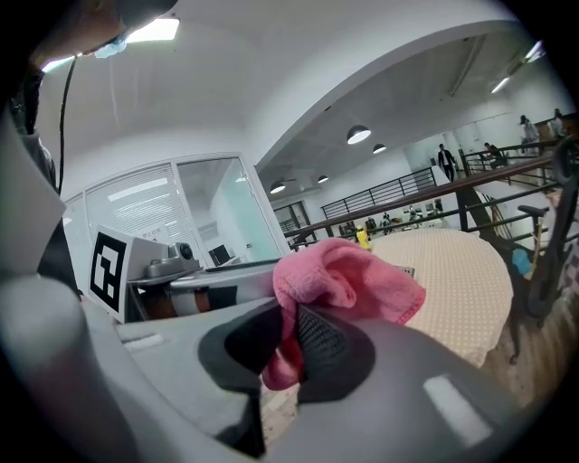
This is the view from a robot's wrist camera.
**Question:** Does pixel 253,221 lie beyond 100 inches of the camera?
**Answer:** No

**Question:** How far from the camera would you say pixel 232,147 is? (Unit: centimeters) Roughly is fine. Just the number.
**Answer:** 183

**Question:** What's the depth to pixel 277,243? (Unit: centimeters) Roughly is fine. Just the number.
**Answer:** 205

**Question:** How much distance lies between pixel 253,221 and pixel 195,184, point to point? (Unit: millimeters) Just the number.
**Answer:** 978

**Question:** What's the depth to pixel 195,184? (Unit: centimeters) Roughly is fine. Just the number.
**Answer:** 151

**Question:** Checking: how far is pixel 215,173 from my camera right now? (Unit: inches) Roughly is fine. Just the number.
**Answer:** 67

